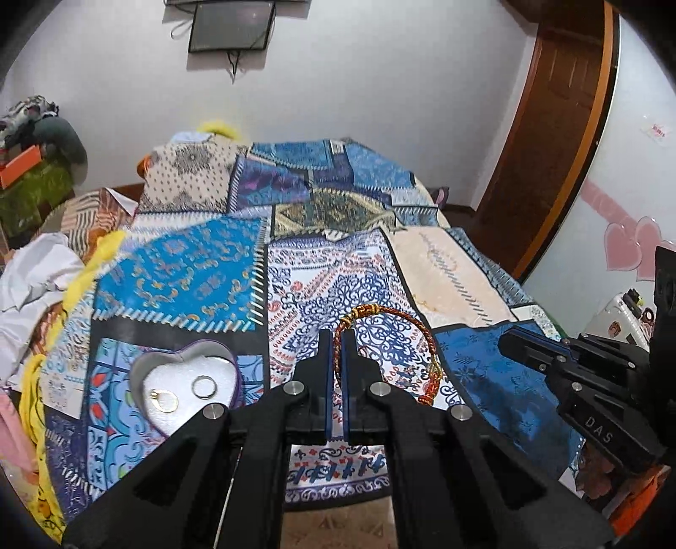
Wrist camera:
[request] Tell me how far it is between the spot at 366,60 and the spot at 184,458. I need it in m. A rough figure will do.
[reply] 1.62 meters
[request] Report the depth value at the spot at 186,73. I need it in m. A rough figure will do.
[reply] 0.85 meters
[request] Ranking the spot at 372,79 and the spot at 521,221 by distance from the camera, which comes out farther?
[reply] the spot at 521,221
